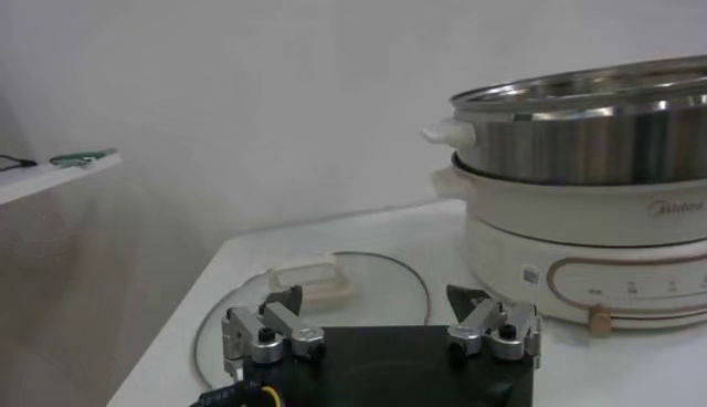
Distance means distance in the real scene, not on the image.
### need distance the spot at 191,314 to the spot at 34,305
23.5 inches

### Find the depth of the spot at 30,200.
29.0 inches

### How far from the camera would you say the spot at 33,124 is?
27.3 inches

### How far away from the viewer does the spot at 681,100 sit?
10.0 inches

### What is the Euclidean distance between the spot at 681,100 and the spot at 30,200?
40.0 inches

### How big is the depth gap between the spot at 334,142 and the spot at 191,314?
8.4 inches

### What's the z-distance of the spot at 40,223 from the camera?
29.7 inches

